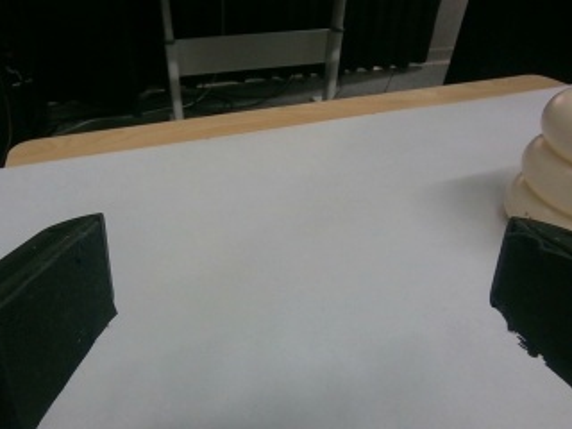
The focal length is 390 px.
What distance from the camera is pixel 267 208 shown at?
0.309m

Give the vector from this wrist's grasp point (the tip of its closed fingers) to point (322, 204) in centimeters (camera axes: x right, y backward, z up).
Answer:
(2.6, -20.2, 1.6)

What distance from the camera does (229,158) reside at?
14.43 inches

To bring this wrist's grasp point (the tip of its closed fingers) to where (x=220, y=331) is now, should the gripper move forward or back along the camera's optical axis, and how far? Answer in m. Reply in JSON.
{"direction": "forward", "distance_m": 0.102}

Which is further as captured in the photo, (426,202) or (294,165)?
(294,165)

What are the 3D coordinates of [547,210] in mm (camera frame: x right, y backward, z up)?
(175, -269, 3)

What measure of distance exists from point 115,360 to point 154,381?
26mm

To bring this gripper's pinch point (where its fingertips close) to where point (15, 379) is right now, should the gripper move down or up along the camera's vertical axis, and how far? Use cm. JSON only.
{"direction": "down", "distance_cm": 1.8}

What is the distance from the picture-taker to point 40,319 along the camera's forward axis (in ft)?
0.201

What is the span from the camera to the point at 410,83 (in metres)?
2.376

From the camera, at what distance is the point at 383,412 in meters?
0.187

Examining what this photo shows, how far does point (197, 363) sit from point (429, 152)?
0.996 ft

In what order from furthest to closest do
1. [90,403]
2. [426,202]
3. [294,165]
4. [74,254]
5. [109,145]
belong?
[109,145] > [294,165] > [426,202] > [90,403] > [74,254]

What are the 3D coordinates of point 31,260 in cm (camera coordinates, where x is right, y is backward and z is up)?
(-4.4, -6.4, -0.8)

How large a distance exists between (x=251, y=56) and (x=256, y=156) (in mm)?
1473

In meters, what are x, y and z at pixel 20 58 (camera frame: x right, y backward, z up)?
(-1.151, -1.608, 0.679)

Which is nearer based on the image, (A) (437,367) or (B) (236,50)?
(A) (437,367)

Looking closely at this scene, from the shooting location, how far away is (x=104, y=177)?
0.331 m

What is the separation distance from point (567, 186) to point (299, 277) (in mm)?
178

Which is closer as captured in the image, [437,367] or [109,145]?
[437,367]

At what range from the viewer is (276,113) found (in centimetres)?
50.0

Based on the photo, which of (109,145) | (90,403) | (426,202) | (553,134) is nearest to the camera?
(90,403)

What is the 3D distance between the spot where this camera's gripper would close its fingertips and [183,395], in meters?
0.121

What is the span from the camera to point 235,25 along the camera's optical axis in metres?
1.857

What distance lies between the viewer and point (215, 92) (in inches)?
82.60

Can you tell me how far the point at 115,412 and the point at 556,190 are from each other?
289 millimetres

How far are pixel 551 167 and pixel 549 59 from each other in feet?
3.813
